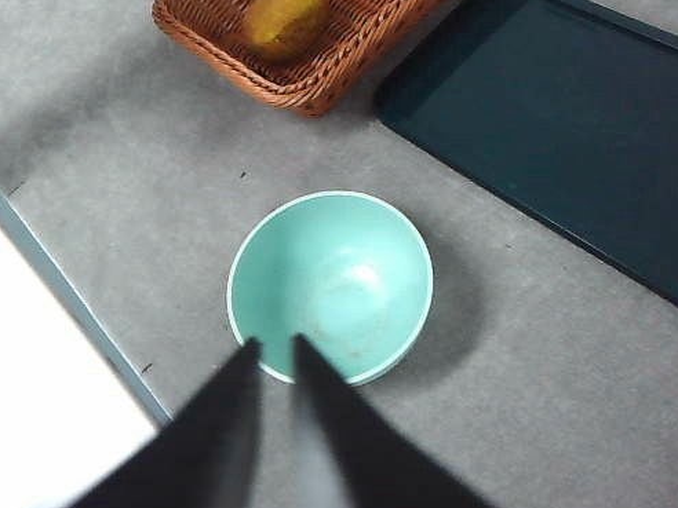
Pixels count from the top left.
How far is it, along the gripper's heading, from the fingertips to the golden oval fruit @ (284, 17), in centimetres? 38.5 cm
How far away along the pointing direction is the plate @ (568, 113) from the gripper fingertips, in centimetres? 30.6 cm
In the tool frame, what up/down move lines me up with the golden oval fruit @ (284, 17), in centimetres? up by 3.6 cm
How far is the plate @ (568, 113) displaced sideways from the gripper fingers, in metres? right by 0.196 m
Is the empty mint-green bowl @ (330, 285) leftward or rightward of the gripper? right
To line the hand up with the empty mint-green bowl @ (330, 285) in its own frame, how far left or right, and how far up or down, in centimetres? right by 3.7 cm and down by 12.5 cm
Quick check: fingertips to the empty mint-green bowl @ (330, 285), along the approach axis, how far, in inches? 10.2 in
